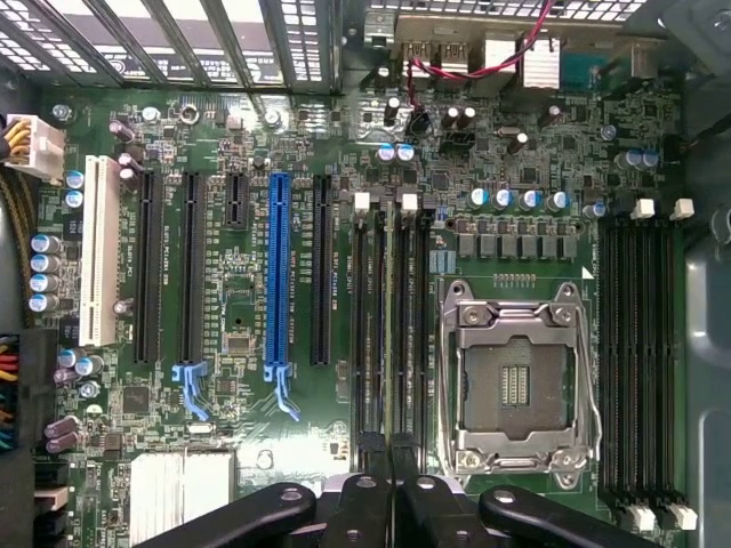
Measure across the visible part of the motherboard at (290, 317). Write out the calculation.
True span: about 32.0 cm
Edges: (37, 320), (682, 314)
Span in pixels = sqrt((682 - 37)^2 + (320 - 314)^2) = 645 px
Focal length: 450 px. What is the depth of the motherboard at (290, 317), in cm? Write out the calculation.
Depth = focal length * true span / span in pixels = 450 * 32.0 / 645 = 22.3 cm
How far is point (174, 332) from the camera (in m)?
0.21
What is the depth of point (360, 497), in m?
0.10
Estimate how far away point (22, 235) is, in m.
0.21
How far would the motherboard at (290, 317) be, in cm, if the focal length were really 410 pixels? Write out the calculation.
Depth = focal length * true span / span in pixels = 410 * 32.0 / 645 = 20.3 cm
